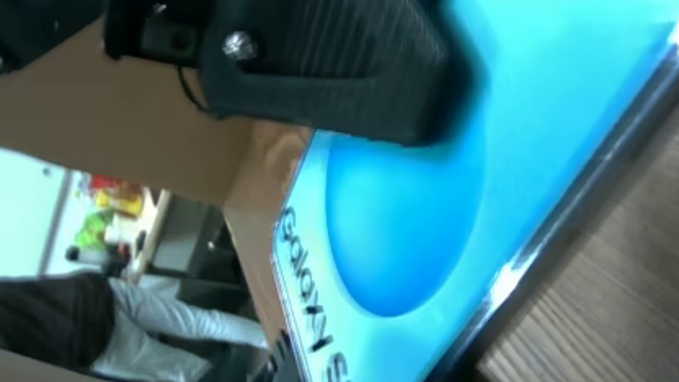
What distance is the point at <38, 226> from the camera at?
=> Somewhere near 2.57 m.
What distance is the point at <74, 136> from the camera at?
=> Somewhere near 0.77 m.
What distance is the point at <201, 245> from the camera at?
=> Somewhere near 2.53 m.
